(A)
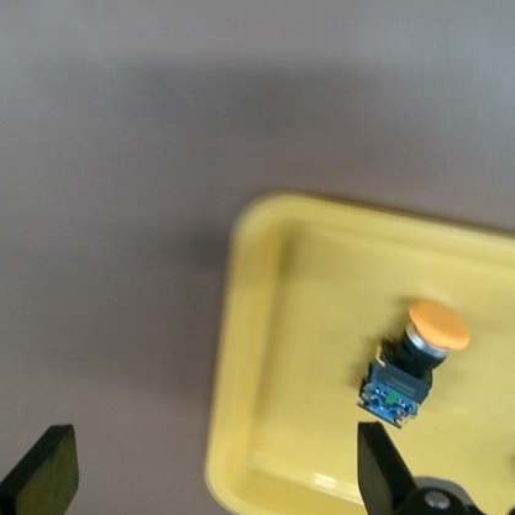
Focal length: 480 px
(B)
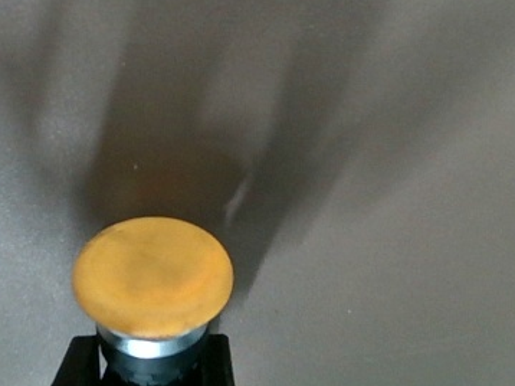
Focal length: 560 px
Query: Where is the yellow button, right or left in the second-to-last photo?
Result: right
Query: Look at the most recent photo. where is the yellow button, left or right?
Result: left
